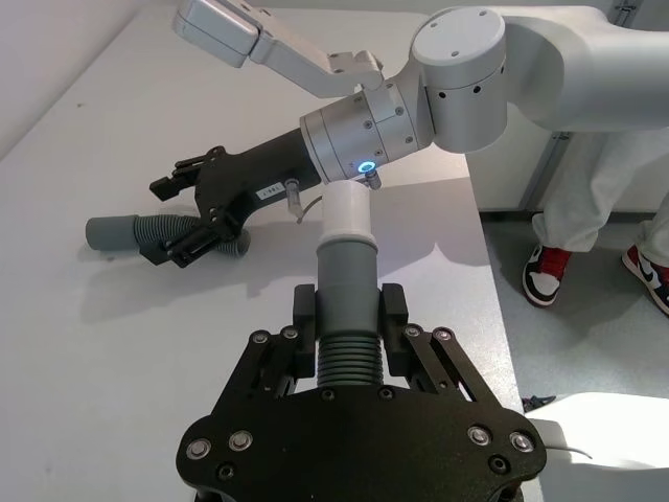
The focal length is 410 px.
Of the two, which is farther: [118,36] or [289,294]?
[118,36]

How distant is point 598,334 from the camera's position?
46.94 inches

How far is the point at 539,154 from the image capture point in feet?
3.971

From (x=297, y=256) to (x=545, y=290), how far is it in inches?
43.72

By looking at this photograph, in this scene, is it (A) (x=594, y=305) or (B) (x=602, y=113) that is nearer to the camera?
(B) (x=602, y=113)

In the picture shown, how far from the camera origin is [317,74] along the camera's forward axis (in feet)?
0.819

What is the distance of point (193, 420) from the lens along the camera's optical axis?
0.265 m

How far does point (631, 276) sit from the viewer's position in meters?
1.349

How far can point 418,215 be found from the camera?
39.0 centimetres

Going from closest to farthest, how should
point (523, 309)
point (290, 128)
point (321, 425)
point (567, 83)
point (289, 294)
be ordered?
point (321, 425), point (567, 83), point (289, 294), point (290, 128), point (523, 309)

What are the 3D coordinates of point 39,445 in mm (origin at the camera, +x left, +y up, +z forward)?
(179, -117, 248)

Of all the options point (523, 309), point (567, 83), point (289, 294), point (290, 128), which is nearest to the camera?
point (567, 83)

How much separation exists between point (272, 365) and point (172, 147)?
376mm

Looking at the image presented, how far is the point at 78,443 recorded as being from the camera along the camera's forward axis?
25.1 centimetres

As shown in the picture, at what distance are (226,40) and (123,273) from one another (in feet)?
0.694

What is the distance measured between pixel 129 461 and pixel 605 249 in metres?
1.596

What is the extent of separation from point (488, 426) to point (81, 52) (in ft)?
2.220

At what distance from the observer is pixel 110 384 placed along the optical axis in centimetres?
27.8

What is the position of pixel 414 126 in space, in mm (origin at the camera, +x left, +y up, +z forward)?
(-55, 87, 281)

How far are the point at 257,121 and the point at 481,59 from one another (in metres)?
0.300

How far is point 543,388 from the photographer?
108.0 centimetres

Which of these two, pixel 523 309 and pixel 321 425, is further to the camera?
pixel 523 309

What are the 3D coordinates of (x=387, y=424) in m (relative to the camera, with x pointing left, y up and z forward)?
(-0.014, -0.044, 0.106)
